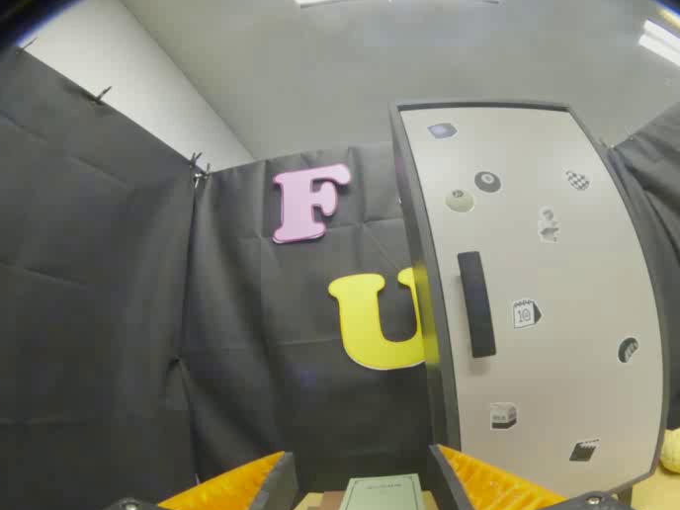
Could you estimate how far the black vertical handle at (x=476, y=303) is from the camera?
Answer: approx. 0.388 m
Could you estimate how far point (x=359, y=497) is from the camera?
Answer: approx. 0.528 m
Could you estimate how far point (x=532, y=212) is from the camera?
Answer: approx. 0.443 m
Could you estimate how far point (x=323, y=358) is from the camera?
Answer: approx. 0.912 m
